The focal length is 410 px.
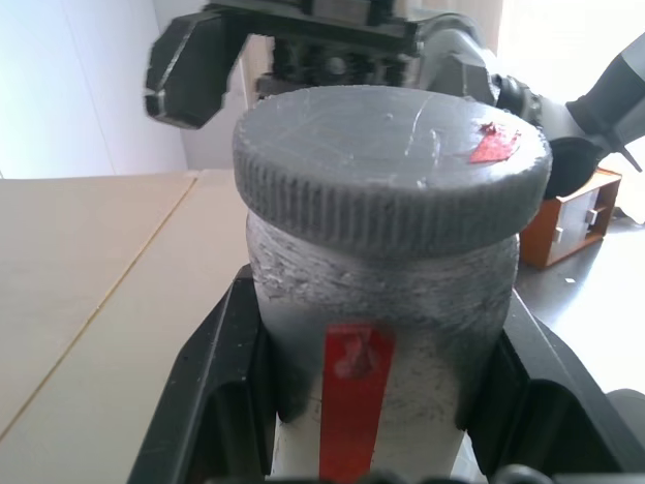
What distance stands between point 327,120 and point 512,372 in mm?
48

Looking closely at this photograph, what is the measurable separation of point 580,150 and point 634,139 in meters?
0.050

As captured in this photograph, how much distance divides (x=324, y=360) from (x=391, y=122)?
38mm

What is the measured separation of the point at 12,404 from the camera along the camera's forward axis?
0.263 meters

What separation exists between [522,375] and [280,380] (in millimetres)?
39

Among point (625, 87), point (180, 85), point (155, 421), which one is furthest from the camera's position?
point (625, 87)

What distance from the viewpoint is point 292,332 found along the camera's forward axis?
0.204 feet

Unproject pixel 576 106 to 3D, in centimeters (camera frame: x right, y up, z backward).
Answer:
(19.2, 10.3, -30.6)

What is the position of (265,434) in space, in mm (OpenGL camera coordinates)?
(-10, -32, -67)

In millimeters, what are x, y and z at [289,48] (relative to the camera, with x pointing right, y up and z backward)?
(-11, 63, -133)

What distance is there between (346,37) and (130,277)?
338 mm

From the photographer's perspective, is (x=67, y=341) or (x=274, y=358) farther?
(x=67, y=341)

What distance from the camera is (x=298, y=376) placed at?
6.7 cm

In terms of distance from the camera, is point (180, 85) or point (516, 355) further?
point (180, 85)

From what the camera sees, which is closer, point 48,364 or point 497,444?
point 497,444

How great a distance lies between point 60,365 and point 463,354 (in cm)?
32.2

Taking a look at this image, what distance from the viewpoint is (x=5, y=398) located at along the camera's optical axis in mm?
268

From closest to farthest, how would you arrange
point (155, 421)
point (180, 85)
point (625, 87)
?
point (155, 421), point (180, 85), point (625, 87)

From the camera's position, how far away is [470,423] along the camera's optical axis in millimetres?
76

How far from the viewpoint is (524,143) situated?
2.37 inches

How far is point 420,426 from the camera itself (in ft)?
0.222

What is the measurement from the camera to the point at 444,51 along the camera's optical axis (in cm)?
23.6

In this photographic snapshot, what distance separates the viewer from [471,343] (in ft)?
0.201
